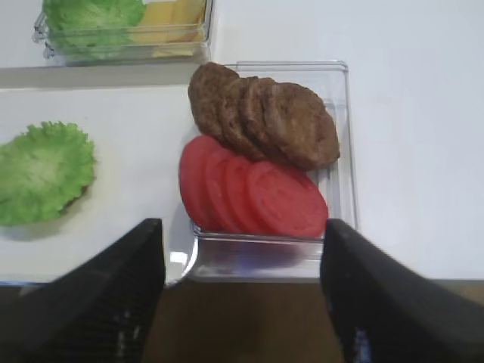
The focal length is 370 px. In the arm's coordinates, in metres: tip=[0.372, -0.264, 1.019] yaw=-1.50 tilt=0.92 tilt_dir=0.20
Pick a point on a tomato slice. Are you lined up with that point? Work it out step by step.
Tomato slice: at (284, 198)
Where the gripper would land if lowered vertically: (283, 328)
Error right in the image ≈ 0.008 m
Error up in the image ≈ 0.100 m
Image right, in the arm's axes = (cos(yaw), sin(yaw)) = (cos(-1.50), sin(-1.50)) = (0.071, -0.997)
Image up, in the arm's axes = (-sin(yaw), cos(yaw)) = (0.997, 0.071)
Move = error right * image right + error up * image up = 0.008 * (0.071, -0.997) + 0.100 * (0.997, 0.071) = (0.100, -0.001) m
Target = tip + move = (0.372, -0.264) + (0.100, -0.001) = (0.472, -0.265) m
Distance to move = sqrt(0.100^2 + (-0.001)^2) = 0.100 m
Lined up (within 0.02 m)? 0.100 >= 0.02, so no
